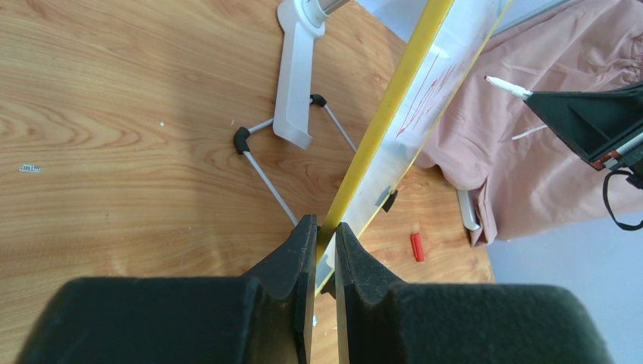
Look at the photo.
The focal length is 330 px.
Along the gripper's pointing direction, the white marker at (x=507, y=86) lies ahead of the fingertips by 213 millimeters.
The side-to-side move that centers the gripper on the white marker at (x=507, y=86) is 181 millimeters to the right.
